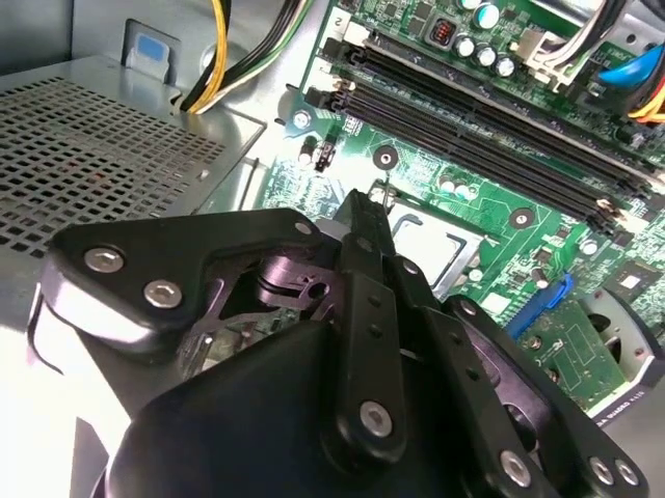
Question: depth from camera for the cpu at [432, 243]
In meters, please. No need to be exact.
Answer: 0.21 m.

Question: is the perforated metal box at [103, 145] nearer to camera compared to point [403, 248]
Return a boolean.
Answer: True

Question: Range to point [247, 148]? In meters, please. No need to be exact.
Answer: 0.18 m.

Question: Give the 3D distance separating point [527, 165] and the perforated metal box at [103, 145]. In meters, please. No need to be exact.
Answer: 0.17 m.

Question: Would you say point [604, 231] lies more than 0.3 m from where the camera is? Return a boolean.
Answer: False

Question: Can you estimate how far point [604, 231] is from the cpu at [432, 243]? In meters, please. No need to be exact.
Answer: 0.08 m.

